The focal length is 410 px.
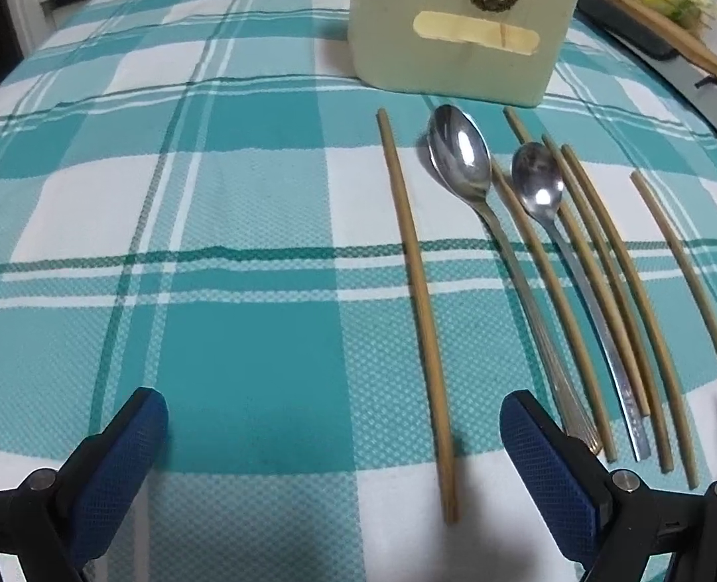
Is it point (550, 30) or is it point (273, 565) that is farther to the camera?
point (550, 30)

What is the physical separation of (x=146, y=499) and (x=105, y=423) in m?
0.033

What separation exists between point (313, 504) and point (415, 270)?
0.103 m

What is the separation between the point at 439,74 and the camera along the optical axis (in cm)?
25.9

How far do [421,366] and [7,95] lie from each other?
17.23 inches

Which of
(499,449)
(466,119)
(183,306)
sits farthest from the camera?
(466,119)

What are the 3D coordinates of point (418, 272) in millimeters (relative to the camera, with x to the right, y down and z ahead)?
(26, -8, 175)

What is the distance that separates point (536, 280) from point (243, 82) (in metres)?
0.236

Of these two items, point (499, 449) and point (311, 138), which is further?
point (311, 138)

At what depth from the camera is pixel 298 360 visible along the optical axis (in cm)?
15.0

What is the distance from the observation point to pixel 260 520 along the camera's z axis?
0.378 ft

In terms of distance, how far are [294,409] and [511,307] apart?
4.01 inches

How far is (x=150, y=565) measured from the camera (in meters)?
0.099

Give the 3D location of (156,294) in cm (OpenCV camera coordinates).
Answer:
(-8.5, 0.2, 15.9)

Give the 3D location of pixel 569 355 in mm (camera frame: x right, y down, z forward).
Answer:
(94, 29, 163)

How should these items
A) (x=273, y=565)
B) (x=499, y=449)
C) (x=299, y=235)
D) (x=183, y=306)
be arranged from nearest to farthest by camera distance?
(x=273, y=565), (x=499, y=449), (x=183, y=306), (x=299, y=235)

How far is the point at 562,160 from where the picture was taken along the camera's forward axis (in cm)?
24.7

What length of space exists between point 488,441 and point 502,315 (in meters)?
0.056

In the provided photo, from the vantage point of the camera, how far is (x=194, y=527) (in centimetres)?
11.0

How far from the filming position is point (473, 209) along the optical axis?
20.5cm

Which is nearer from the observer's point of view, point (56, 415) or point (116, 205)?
point (56, 415)

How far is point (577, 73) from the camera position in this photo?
34.9 cm

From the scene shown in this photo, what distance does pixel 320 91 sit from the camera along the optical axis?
26.0cm
